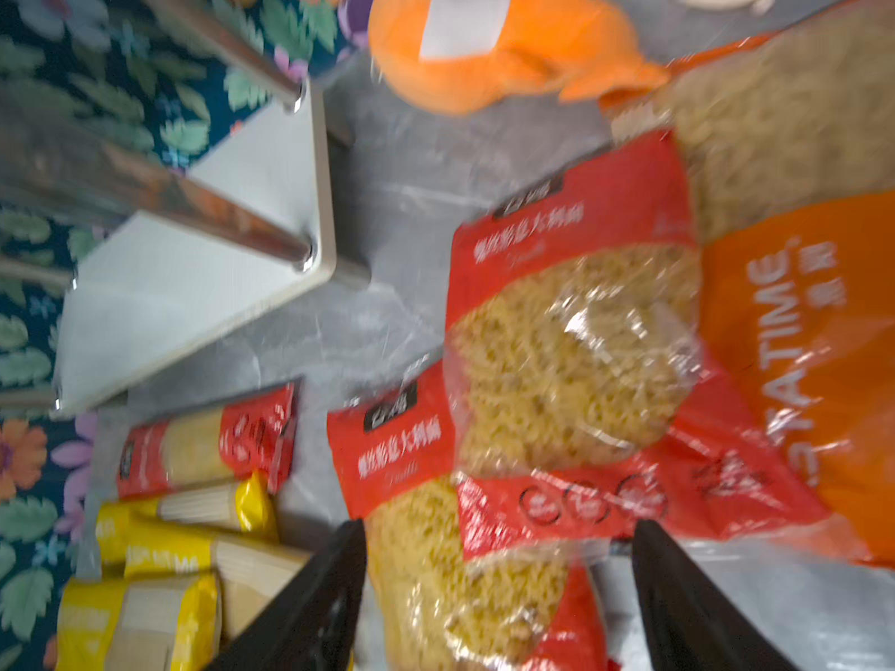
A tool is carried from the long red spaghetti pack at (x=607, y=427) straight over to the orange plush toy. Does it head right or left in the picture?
left
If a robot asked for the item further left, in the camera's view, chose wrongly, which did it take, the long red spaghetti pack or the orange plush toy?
the long red spaghetti pack
